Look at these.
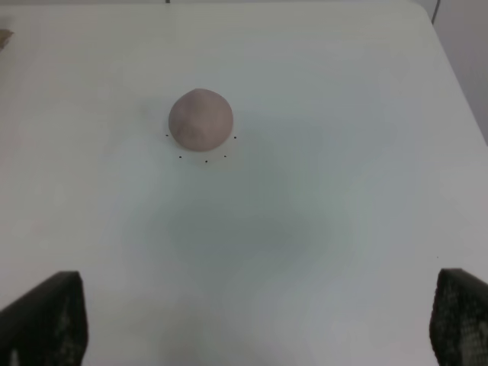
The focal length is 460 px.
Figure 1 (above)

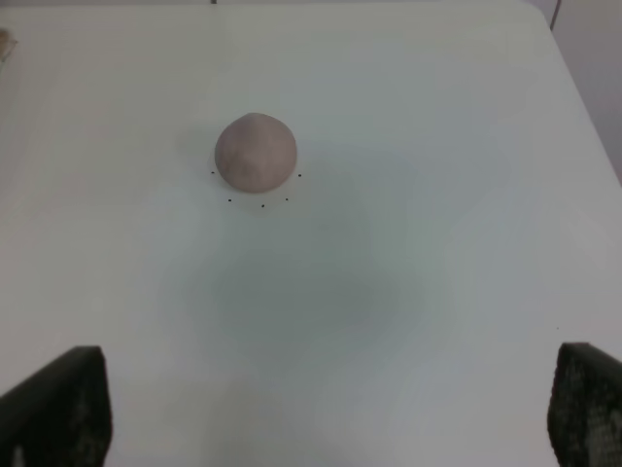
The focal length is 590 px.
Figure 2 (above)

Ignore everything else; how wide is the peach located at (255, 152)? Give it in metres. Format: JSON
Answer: {"value_m": 0.068}
